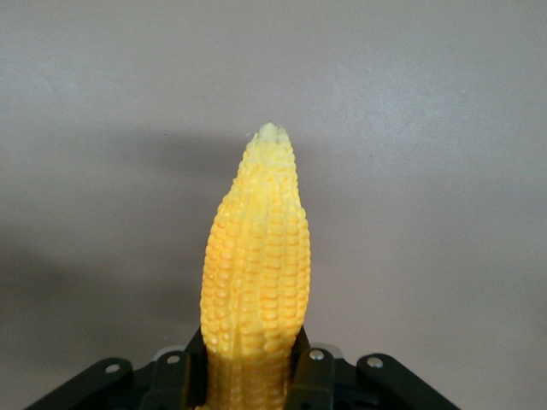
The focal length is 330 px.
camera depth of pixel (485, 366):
0.330 meters
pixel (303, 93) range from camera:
0.293 meters
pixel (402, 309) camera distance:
0.326 meters
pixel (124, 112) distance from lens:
0.314 meters
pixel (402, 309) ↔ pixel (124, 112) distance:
0.332 meters
